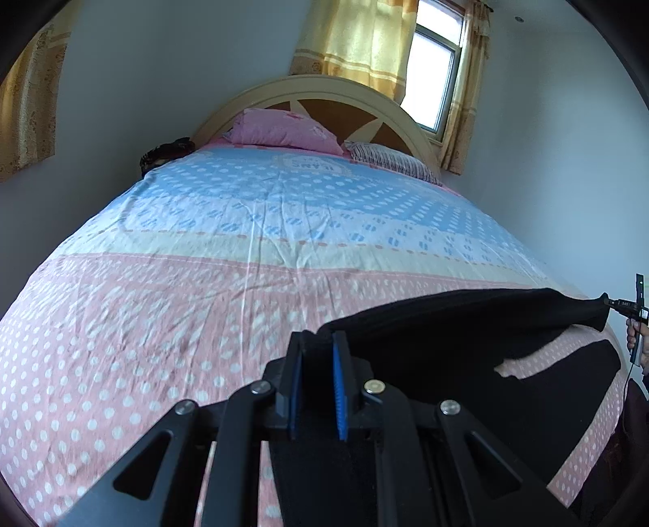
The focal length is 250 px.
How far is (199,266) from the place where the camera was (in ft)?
0.916

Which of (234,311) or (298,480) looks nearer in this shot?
(298,480)

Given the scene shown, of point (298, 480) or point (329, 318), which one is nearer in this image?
point (298, 480)

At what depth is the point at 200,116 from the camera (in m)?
1.340

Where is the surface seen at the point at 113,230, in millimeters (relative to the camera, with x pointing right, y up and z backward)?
(-334, 76, -300)

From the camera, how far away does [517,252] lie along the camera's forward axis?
69.3cm

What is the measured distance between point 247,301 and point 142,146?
76.33 inches

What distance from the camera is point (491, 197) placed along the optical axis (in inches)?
74.92

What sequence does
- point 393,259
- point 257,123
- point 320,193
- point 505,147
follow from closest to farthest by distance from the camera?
1. point 393,259
2. point 320,193
3. point 257,123
4. point 505,147

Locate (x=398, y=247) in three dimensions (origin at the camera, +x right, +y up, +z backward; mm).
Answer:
(149, 52, -431)

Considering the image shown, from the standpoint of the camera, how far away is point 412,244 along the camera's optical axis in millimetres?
461

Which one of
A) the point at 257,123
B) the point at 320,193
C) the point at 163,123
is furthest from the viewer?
the point at 163,123

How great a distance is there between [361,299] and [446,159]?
2.018 meters

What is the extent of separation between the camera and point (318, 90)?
1343 millimetres

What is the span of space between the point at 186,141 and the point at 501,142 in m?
2.724

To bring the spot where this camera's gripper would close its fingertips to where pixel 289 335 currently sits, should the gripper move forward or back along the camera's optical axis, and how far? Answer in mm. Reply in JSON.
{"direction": "forward", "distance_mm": 99}

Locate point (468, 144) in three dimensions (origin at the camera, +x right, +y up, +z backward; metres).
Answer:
(1.296, 1.129, -1.612)

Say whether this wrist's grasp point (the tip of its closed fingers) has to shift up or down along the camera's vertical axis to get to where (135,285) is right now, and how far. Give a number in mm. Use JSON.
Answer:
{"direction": "up", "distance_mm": 24}

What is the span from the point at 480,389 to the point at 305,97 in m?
1.792

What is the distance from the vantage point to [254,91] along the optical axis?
129.5 cm

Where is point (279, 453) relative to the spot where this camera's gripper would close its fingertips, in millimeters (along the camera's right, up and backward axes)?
(-24, -77, 4)

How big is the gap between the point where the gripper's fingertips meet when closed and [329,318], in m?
0.131

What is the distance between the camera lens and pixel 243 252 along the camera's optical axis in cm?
32.4

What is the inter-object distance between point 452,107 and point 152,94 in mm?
2327

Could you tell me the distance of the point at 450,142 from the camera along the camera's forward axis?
1.616 meters

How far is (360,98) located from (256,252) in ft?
5.470

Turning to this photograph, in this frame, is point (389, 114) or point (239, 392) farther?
point (389, 114)
